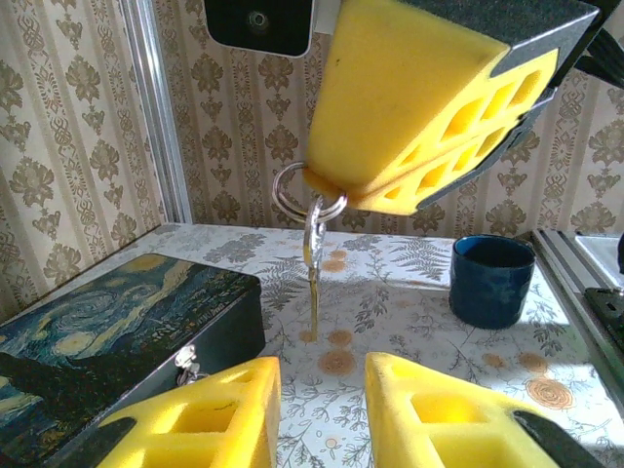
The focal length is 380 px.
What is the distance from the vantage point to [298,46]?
0.151m

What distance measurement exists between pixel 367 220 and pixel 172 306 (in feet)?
1.570

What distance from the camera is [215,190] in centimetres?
83.1

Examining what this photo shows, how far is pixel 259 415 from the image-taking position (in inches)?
2.80

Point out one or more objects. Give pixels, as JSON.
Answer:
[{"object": "key", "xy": [314, 268]}]

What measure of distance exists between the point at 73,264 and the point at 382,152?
688 mm

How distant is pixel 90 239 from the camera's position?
651mm

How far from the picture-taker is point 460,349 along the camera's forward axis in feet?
1.351

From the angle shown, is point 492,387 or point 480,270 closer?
point 492,387

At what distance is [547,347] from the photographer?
406 millimetres

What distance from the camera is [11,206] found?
521 millimetres

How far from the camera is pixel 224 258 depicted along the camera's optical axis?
25.40 inches

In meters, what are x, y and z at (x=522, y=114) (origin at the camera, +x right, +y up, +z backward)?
(0.058, 0.033, -0.105)

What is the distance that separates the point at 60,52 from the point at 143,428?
27.87 inches

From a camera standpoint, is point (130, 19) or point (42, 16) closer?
point (42, 16)

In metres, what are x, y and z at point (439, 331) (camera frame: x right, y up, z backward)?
(0.145, -0.113, -0.444)

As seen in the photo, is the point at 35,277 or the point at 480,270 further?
the point at 35,277

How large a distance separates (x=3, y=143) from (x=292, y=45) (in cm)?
54.7
